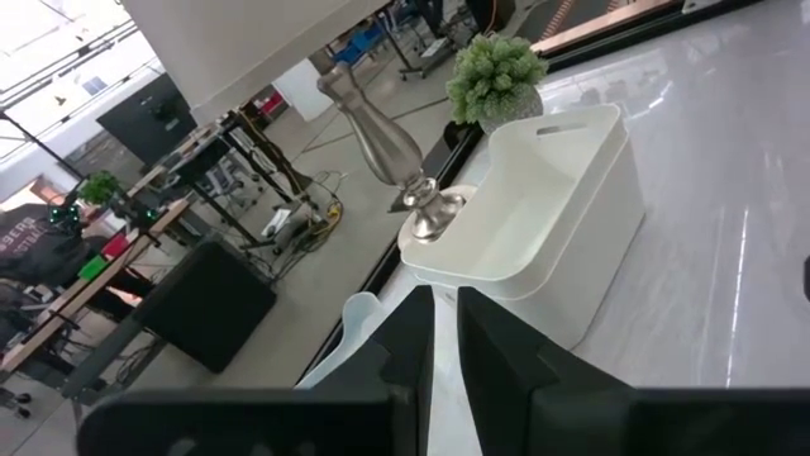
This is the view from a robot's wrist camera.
Please report the distance between the lens and the plant at <499, 71>. (in centimeters) Leave out the unit. 54.3
The plant at <499, 71> width in centimeters? Leave out the unit. 13.8
